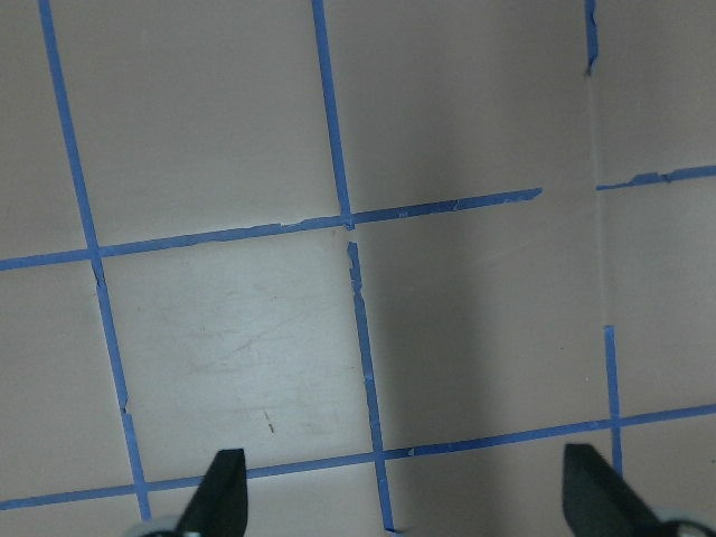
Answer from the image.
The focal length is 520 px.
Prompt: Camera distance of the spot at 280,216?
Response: ~49.1 centimeters

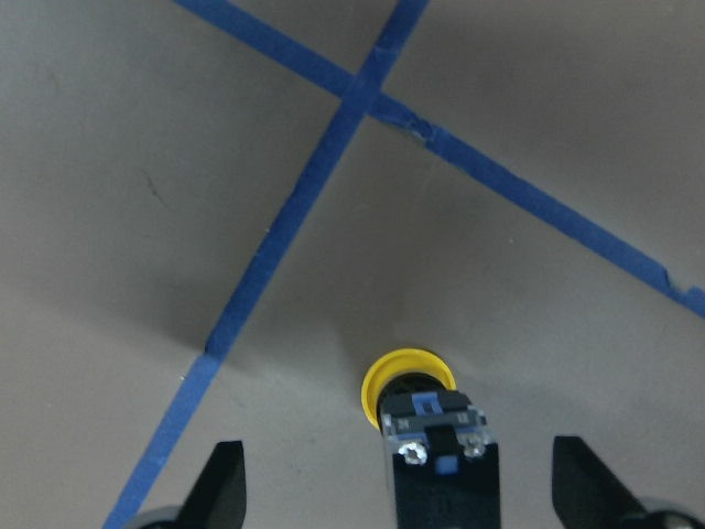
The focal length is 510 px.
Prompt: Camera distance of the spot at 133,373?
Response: ~20.6 centimeters

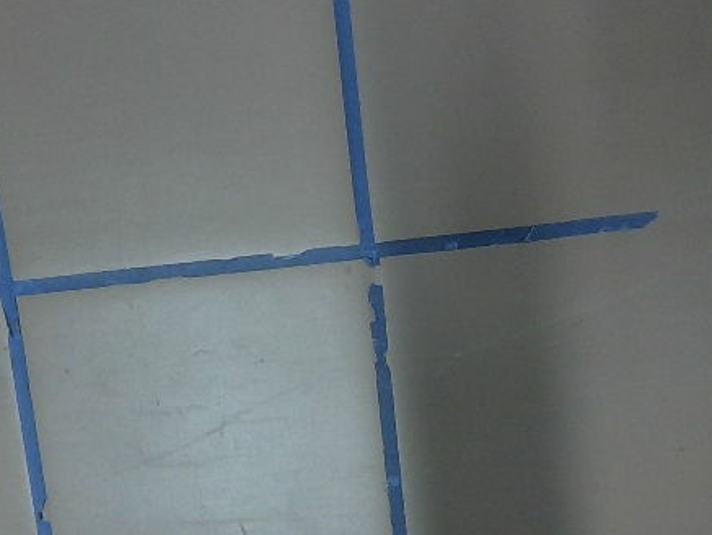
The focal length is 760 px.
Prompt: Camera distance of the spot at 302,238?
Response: ~49.5 centimeters

